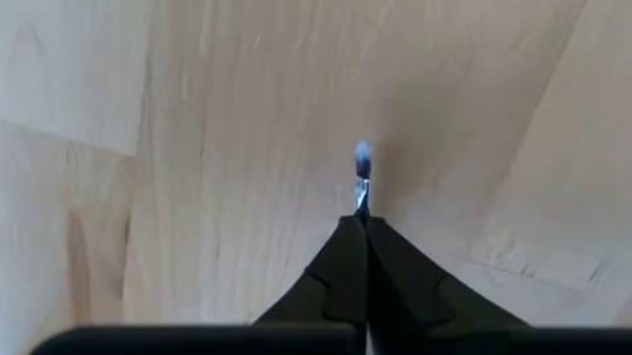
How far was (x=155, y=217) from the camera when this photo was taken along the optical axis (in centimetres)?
12.3

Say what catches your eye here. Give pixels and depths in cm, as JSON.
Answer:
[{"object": "thin paintbrush", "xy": [362, 166], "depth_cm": 10.9}]

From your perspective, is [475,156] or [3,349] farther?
[3,349]

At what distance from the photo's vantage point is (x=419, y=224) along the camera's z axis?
0.374 ft

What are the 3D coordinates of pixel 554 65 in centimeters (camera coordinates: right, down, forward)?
(5.3, -2.5, 9.4)

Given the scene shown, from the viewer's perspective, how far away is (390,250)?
85mm

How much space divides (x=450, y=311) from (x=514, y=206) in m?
0.057

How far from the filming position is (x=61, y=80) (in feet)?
0.359

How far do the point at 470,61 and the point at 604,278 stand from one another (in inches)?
2.77

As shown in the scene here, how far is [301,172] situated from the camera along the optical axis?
11.2 cm

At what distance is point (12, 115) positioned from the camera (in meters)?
0.115

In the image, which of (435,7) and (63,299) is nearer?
(435,7)

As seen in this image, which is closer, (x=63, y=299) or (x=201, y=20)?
(x=201, y=20)

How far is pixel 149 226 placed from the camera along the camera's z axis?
0.408 feet

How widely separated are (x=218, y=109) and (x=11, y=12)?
5.5 centimetres

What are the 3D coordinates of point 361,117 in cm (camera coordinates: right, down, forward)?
(1.1, -1.5, 10.4)

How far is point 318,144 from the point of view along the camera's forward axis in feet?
0.355

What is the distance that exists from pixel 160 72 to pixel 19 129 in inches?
1.77
